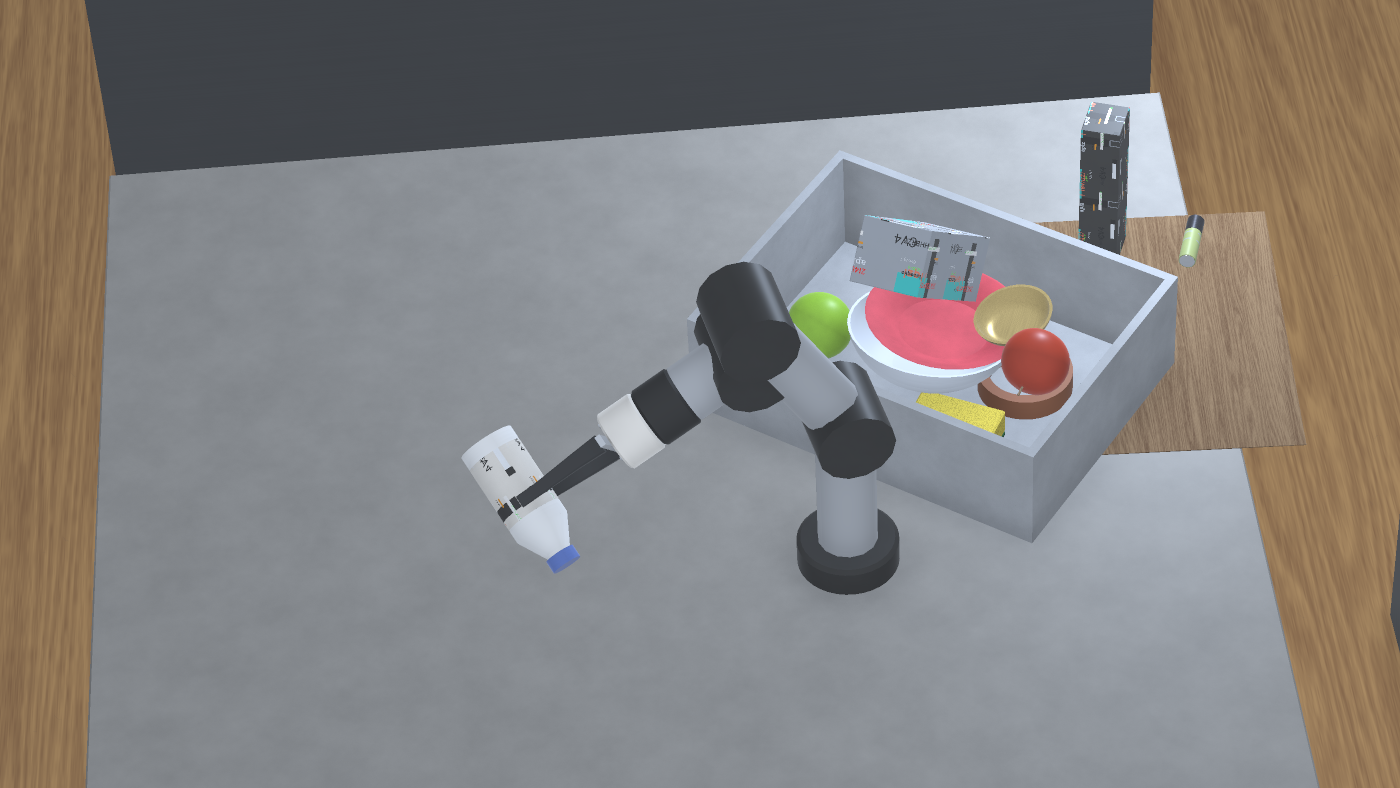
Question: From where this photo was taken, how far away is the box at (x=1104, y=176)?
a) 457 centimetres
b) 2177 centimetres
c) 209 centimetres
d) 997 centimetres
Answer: a)

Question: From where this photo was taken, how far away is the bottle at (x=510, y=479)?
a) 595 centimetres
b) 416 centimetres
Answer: b)

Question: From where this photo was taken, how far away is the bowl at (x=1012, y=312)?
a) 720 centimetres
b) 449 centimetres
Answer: b)

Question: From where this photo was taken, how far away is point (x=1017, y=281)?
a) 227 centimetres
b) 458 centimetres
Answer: b)

